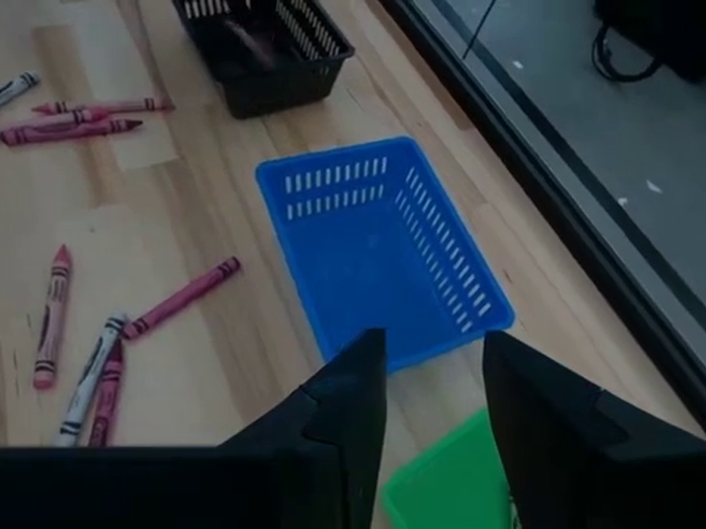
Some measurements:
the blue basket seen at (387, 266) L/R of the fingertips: left
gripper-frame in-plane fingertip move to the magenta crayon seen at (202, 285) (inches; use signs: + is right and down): (-5.3, 2.5)
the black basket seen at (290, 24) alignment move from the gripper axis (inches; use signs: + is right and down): (-4.2, -4.4)
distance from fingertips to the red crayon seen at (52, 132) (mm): 368
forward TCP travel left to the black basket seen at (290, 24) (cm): 39.6
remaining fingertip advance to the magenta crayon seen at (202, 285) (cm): 18.8
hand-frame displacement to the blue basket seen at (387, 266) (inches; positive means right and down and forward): (-0.6, 2.6, 9.0)
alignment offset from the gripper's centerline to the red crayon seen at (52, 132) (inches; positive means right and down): (-10.2, -1.0)
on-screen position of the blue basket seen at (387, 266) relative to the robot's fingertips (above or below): above
